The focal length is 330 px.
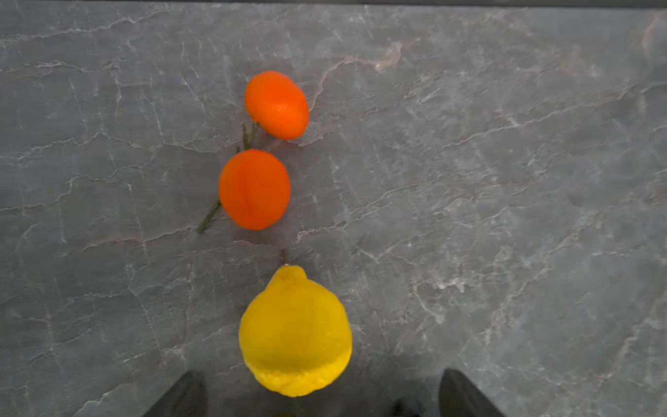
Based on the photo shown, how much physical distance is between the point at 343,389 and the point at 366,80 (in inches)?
7.96

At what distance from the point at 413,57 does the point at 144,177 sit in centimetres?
22.1

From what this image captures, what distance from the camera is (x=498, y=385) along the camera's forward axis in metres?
0.209

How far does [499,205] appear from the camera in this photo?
0.246 meters

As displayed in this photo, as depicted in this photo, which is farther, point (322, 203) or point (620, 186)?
point (620, 186)

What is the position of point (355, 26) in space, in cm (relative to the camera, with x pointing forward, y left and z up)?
(27.2, -1.8, 14.3)

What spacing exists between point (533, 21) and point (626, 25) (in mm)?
109

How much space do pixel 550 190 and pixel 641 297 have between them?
91 millimetres

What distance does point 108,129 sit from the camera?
0.689ft

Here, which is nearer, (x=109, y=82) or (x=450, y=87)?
(x=109, y=82)

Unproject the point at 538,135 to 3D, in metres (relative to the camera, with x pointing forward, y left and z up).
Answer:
(0.272, -0.167, 0.056)

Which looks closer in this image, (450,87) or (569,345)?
(569,345)

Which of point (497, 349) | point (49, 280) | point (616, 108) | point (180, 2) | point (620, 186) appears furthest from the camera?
point (616, 108)

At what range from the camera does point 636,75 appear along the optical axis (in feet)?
1.033

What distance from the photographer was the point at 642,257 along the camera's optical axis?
25.6 centimetres

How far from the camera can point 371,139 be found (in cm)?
24.3

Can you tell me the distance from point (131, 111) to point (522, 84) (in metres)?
0.309

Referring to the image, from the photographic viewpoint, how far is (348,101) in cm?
24.9

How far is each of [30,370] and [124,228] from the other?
78mm

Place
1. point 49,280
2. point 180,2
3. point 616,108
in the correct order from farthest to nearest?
1. point 616,108
2. point 180,2
3. point 49,280

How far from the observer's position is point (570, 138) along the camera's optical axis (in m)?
0.277

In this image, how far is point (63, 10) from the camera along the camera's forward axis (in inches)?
9.00

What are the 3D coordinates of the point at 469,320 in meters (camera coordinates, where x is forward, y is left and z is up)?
(0.218, -0.087, -0.067)
